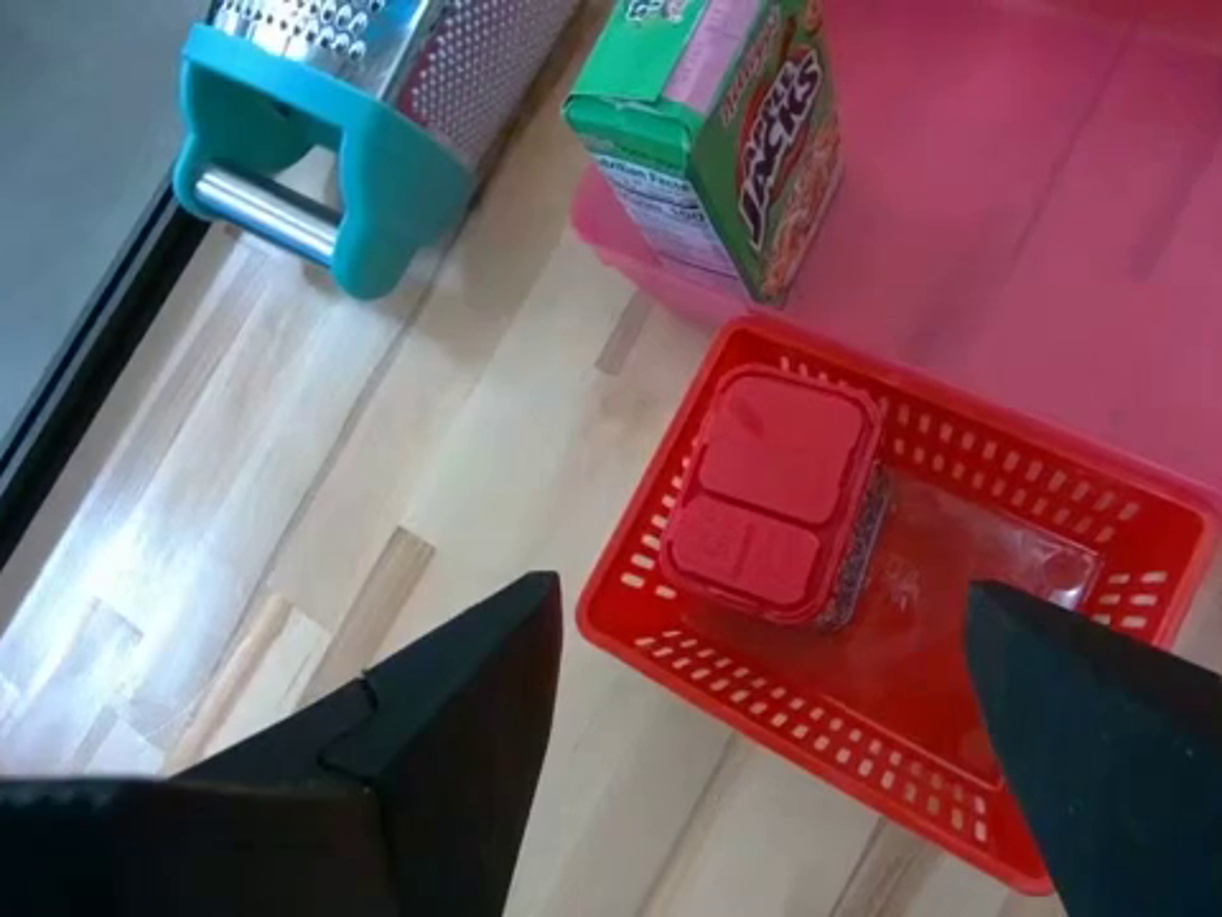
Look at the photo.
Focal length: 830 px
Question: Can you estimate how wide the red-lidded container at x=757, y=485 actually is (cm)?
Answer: 4.7 cm

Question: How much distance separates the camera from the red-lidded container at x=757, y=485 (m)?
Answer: 0.221 m

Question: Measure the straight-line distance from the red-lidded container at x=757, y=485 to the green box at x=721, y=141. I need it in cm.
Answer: 9.4 cm

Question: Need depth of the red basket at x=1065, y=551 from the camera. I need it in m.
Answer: 0.273 m

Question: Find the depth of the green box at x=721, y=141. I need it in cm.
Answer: 22.5 cm

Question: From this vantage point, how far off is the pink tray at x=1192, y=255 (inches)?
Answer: 11.3 in

